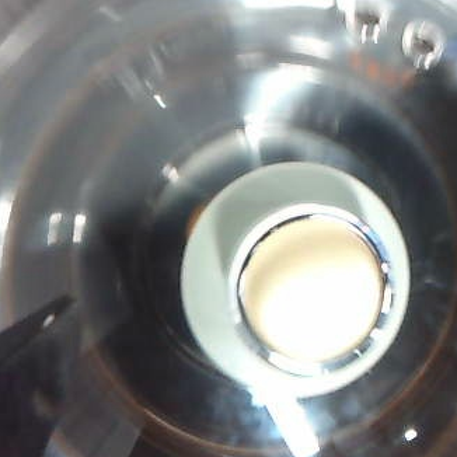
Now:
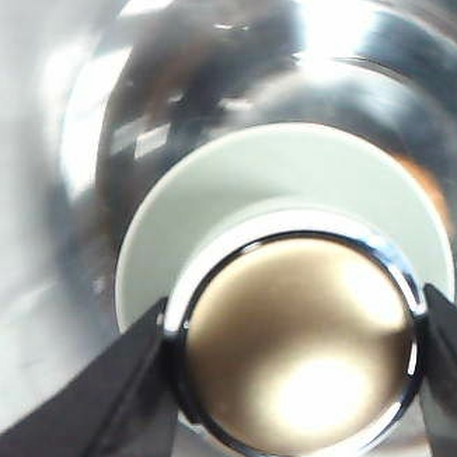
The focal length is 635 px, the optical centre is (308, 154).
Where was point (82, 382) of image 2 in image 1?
on the gripper
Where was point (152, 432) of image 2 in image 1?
on the gripper
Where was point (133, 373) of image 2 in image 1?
on the gripper
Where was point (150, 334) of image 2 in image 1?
on the gripper
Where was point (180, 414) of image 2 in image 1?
on the gripper
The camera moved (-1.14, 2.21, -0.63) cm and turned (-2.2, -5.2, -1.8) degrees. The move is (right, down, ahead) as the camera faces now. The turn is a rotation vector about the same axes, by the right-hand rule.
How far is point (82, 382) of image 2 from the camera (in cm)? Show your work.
In image 1: it moves with the camera, so can't triangulate
Depth by eye ≈ 8.9 cm
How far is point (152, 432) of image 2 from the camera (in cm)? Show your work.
In image 1: it moves with the camera, so can't triangulate
Depth by eye ≈ 9.3 cm
